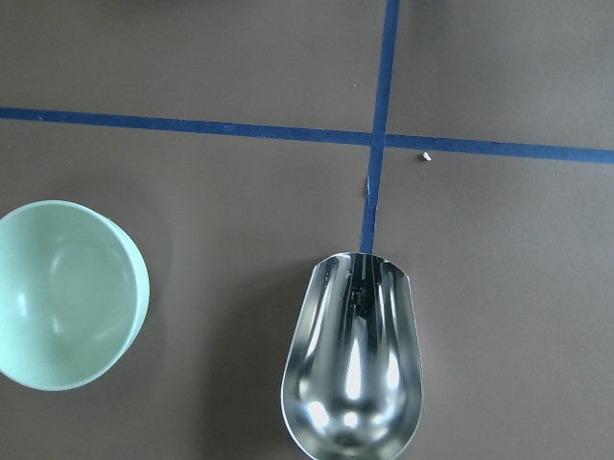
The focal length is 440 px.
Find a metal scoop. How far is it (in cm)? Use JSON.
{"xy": [352, 374], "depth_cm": 32.2}
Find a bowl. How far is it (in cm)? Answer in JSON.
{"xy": [75, 282], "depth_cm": 36.9}
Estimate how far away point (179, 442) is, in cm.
36.1
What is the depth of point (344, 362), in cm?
32.5
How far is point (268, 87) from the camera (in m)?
0.36
